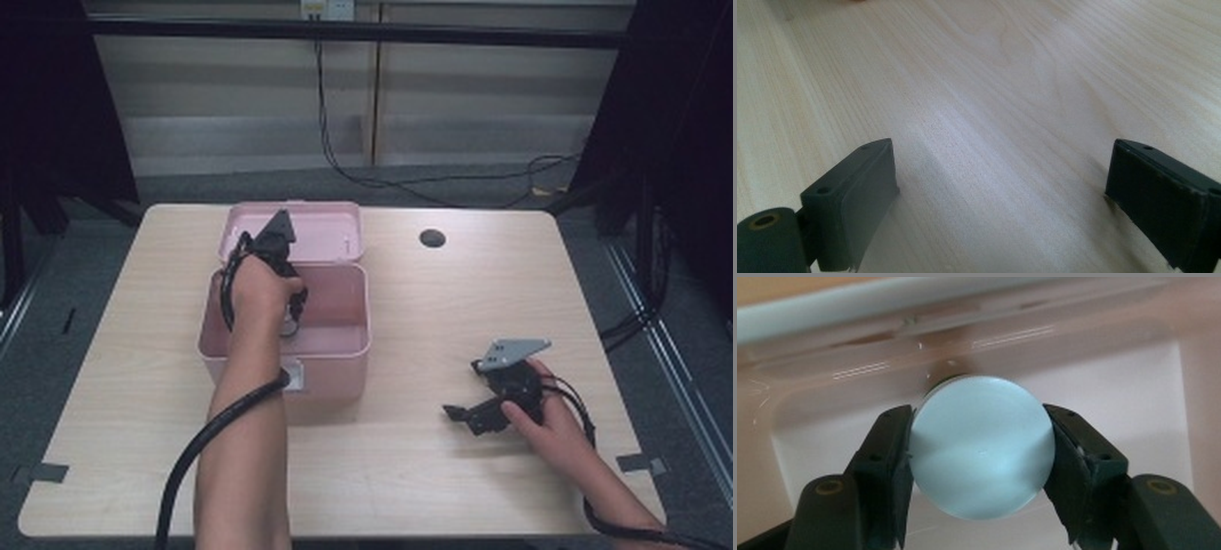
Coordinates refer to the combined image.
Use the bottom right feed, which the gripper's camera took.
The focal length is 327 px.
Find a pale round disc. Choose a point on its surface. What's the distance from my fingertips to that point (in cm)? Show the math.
Where the fingertips would meet: pixel (973, 432), depth: about 11.4 cm
Pale round disc: pixel (980, 448), depth: about 8.6 cm
Forward = object depth - fingertip depth = 8.6 - 11.4 = -2.8 cm
Right of the fingertips: about 0.0 cm
Down from the fingertips: about 0.3 cm
Total distance = sqrt(forward^2 + right^2 + down^2) = sqrt((-2.8)^2 + 0.0^2 + 0.3^2) = 2.8 cm
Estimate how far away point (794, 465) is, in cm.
15.3
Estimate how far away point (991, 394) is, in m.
0.09
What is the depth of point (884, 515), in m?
0.07
